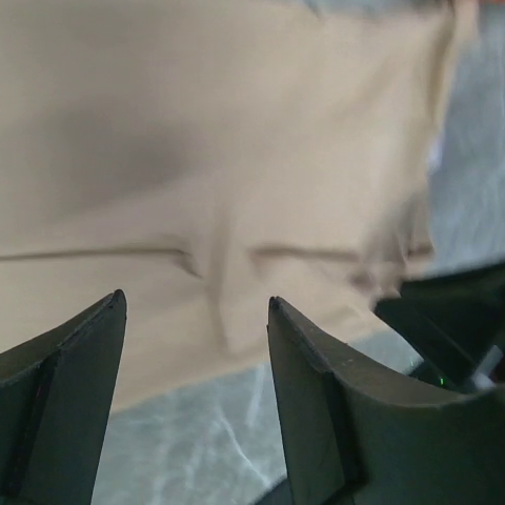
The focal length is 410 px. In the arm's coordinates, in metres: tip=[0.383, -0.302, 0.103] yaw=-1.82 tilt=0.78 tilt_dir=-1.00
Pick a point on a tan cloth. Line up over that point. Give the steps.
Tan cloth: pixel (203, 157)
Where the gripper would land: (114, 244)
Offset right in the picture: about 0.052 m
Offset up in the picture: about 0.041 m
Picture right, in the arm's axes = (cos(yaw), sin(yaw)) = (cos(-1.82), sin(-1.82)) = (-0.247, -0.969)
Picture up, in the arm's axes = (-sin(yaw), cos(yaw)) = (0.969, -0.247)
Move = offset right * picture right + offset up * picture up = 0.052 * (-0.247, -0.969) + 0.041 * (0.969, -0.247) = (0.027, -0.061) m
New position = tip + move = (0.383, -0.302) + (0.027, -0.061) = (0.410, -0.363) m
Distance to move = sqrt(0.027^2 + (-0.061)^2) = 0.067 m
Lined up before moving (within 0.02 m)? 0.067 >= 0.02, so no
